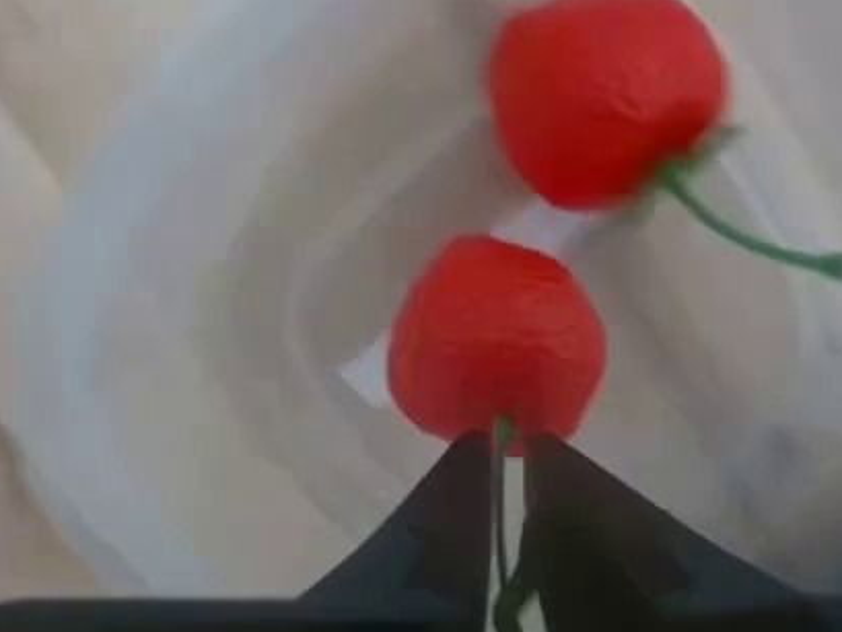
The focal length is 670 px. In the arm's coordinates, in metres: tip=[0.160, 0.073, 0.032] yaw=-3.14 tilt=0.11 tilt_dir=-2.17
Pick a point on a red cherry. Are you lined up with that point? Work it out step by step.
Red cherry: pixel (495, 344)
Spot straight below the gripper: (486, 366)
Offset right in the picture ≈ -0.004 m
Offset up in the picture ≈ 0.018 m
Picture right, in the arm's axes = (cos(yaw), sin(yaw)) = (cos(-3.14), sin(-3.14)) = (-1.000, -0.002)
Picture up, in the arm's axes = (-sin(yaw), cos(yaw)) = (0.002, -1.000)
Move = offset right × picture right + offset up × picture up = -0.004 × (-1.000, -0.002) + 0.018 × (0.002, -1.000) = (0.004, -0.018) m
New position = tip + move = (0.160, 0.073) + (0.004, -0.018) = (0.164, 0.055) m
Length of the move = √(0.004² + (-0.018)²) = 0.018 m
Lined up (within 0.02 m)? 0.018 < 0.02, so yes
